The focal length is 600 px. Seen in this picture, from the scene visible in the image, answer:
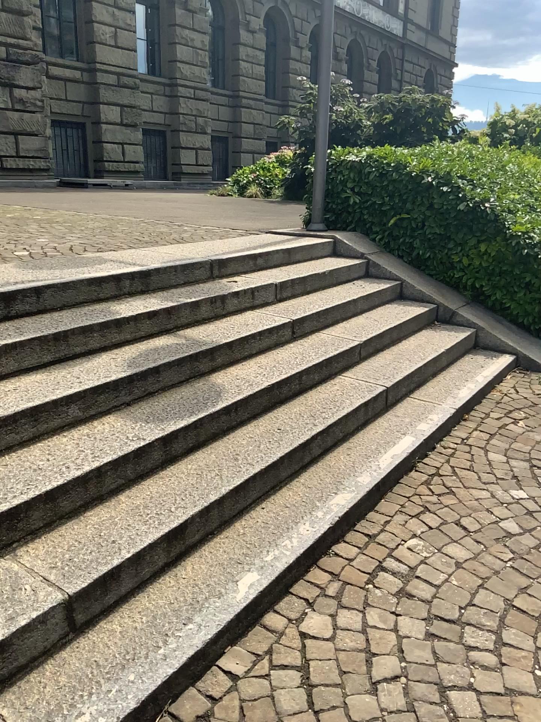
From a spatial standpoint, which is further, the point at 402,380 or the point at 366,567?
the point at 402,380

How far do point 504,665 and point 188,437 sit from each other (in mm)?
1378

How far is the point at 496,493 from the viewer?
2.80 meters

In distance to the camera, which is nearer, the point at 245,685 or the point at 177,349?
the point at 245,685

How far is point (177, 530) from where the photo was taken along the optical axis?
2.01m

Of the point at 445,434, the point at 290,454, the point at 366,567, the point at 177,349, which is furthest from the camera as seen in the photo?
the point at 445,434

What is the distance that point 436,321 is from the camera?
4.51 m

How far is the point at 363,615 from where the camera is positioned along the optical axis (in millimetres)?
2004

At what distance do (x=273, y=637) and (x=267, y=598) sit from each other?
0.40ft

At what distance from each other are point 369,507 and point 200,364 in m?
1.10

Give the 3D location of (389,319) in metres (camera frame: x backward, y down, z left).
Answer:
(-4.16, -0.24, -0.83)

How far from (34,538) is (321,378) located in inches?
70.7

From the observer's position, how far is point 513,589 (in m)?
2.18

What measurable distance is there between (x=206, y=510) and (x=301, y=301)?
2124 millimetres

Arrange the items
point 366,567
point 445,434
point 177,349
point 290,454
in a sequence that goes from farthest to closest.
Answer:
point 445,434 → point 177,349 → point 290,454 → point 366,567

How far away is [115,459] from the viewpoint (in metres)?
2.19

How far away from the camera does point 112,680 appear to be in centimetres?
162

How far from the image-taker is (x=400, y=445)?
301 cm

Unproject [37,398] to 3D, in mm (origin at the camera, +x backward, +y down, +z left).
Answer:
(-2305, 171, 895)

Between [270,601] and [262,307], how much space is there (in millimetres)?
2083

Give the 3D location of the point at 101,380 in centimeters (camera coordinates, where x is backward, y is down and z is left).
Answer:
(-252, 12, 71)

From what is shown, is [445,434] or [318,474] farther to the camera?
[445,434]

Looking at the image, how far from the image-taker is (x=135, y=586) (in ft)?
6.19
